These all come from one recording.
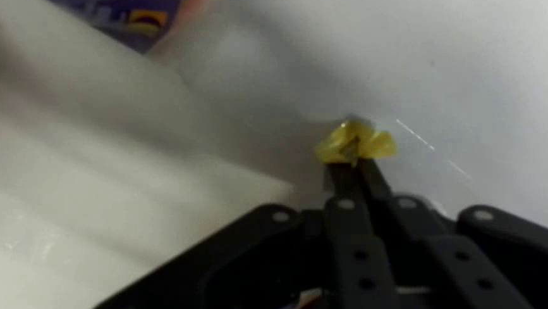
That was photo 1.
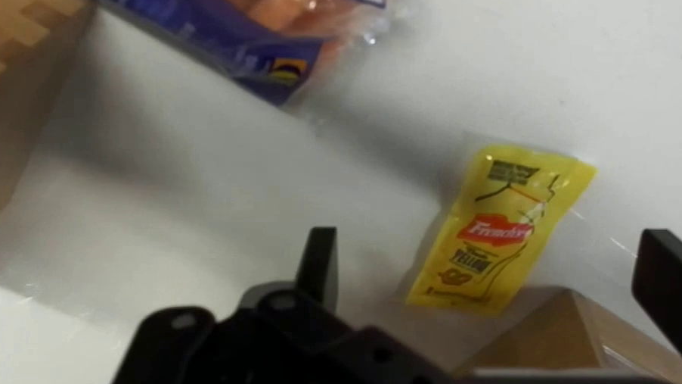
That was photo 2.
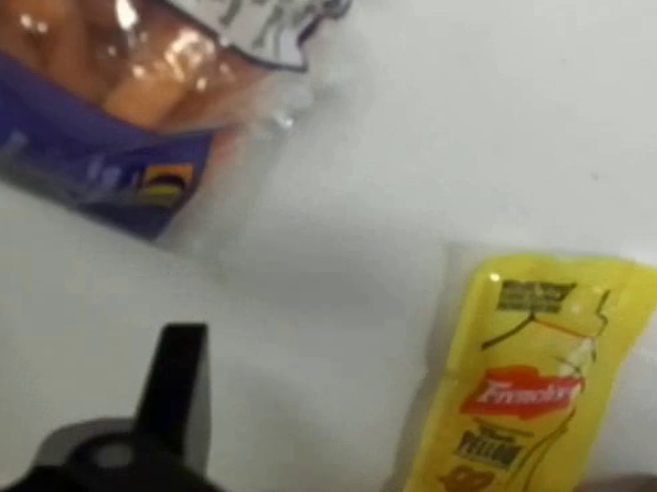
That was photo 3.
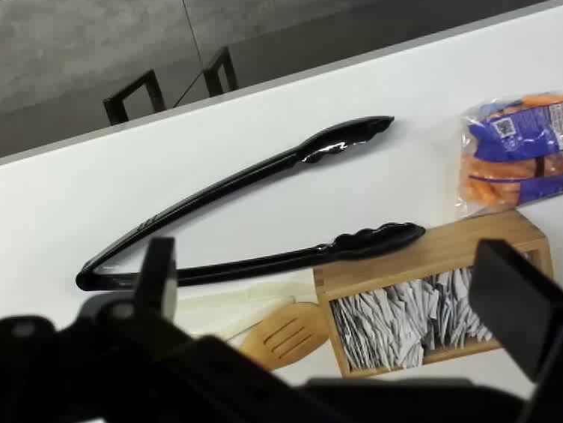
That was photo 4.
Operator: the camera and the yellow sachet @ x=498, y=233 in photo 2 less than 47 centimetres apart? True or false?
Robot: true
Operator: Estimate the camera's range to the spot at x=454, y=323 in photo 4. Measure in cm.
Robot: 45.1 centimetres
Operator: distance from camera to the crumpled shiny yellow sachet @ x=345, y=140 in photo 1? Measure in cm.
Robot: 16.1 centimetres
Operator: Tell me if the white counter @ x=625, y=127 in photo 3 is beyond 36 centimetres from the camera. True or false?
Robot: false
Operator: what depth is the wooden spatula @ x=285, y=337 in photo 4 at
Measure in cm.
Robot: 51.3 centimetres
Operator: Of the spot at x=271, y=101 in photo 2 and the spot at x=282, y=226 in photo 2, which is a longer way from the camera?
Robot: the spot at x=282, y=226 in photo 2
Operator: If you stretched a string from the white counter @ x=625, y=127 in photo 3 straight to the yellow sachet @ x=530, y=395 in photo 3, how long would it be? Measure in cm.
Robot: 6.1 centimetres
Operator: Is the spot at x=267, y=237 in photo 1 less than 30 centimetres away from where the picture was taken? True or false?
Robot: true
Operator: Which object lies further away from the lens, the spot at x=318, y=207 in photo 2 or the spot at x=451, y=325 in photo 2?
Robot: the spot at x=451, y=325 in photo 2
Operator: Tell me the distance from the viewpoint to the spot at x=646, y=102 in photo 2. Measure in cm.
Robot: 16.8 centimetres
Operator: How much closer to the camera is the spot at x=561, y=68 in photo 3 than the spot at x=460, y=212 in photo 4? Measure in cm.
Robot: 29.8 centimetres
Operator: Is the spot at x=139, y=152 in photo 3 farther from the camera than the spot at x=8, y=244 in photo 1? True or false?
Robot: false
